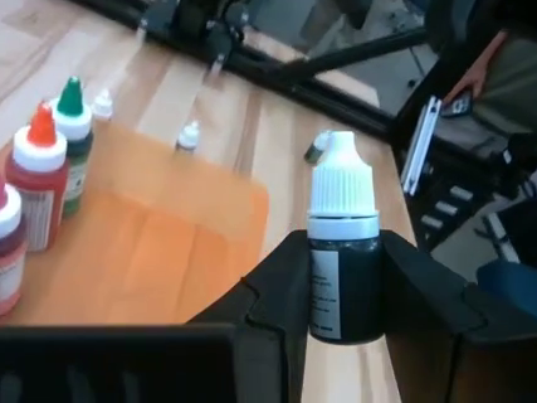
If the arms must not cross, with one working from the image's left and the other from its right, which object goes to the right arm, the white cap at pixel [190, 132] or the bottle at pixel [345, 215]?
The bottle.
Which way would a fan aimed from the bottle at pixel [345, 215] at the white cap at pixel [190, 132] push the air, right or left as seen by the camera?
Left.
